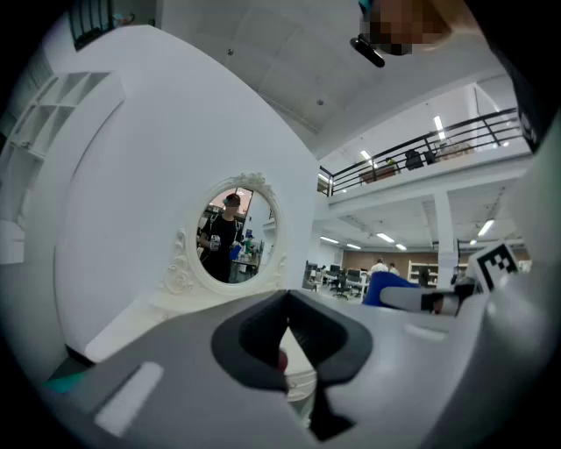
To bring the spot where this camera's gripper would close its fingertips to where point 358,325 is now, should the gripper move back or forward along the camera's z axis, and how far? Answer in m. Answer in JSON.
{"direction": "back", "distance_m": 0.059}

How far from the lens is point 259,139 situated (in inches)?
32.48

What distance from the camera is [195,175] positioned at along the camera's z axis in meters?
0.599

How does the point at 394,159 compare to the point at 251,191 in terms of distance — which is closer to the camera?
the point at 251,191

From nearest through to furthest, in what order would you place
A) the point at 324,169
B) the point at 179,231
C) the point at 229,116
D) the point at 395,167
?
1. the point at 179,231
2. the point at 229,116
3. the point at 395,167
4. the point at 324,169

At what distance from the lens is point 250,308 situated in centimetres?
7.4

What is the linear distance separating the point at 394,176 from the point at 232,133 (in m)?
2.664

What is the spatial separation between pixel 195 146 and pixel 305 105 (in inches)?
177.51

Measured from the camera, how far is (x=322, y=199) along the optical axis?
3493 mm

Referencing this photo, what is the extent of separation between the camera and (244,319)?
0.202 feet

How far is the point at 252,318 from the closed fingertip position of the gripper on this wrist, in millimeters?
52

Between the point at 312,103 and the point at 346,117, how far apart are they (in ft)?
3.734

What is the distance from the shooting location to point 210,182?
636 millimetres

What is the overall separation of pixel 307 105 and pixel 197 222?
4.836 metres

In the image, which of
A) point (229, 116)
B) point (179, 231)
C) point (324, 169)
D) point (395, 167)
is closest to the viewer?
point (179, 231)

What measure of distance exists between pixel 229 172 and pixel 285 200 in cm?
39.7

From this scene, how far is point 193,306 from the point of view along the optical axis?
0.530 meters

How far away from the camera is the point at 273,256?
785 mm

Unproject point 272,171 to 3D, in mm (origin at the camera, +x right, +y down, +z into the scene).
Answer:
(-79, -367, 854)

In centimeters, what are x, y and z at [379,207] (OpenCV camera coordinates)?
(199.0, -38.4, 241.5)

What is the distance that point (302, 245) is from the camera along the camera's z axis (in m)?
0.936

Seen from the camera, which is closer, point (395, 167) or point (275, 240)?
point (275, 240)

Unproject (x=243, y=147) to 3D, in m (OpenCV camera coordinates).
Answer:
(-0.260, -0.500, 0.758)

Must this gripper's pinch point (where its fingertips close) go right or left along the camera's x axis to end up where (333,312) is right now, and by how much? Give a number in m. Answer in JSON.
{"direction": "right", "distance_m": 0.021}

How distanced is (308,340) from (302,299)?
3.2cm

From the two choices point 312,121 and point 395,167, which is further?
point 312,121

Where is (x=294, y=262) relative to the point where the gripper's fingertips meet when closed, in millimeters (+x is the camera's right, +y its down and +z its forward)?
(68, 198, 770)
